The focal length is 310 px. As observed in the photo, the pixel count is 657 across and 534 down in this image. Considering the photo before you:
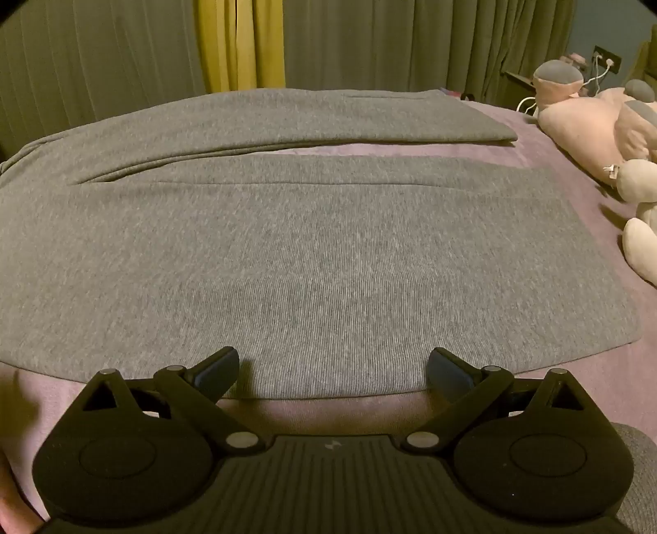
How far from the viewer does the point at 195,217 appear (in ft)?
0.754

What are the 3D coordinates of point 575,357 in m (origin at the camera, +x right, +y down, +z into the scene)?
(0.152, 0.051, 0.141)

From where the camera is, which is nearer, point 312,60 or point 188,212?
point 188,212

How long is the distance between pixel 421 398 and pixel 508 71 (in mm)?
1702

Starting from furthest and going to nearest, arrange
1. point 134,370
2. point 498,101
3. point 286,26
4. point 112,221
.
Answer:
point 498,101, point 286,26, point 112,221, point 134,370

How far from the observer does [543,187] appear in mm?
259

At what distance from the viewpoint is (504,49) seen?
39.69 inches

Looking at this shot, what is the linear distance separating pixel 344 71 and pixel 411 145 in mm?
1042

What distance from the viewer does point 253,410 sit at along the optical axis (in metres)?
0.133

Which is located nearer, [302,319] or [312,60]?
[302,319]

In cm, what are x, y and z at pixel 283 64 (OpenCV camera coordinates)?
(-20.6, -87.4, 101.2)

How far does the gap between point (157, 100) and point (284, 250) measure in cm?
127.5

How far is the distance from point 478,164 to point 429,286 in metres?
0.189

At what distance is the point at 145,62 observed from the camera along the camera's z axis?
0.817 metres

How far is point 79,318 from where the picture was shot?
0.161 m

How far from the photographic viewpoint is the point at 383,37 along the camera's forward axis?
962 mm

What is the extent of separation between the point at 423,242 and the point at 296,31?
3.939 feet

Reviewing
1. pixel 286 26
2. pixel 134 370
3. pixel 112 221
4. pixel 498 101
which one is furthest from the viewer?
pixel 498 101

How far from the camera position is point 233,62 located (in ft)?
3.069

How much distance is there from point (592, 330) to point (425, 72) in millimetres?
1355

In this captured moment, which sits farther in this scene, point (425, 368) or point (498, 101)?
point (498, 101)

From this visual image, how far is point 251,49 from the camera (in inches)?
35.71

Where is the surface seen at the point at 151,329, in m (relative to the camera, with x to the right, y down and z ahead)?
(-0.114, 0.033, 0.164)
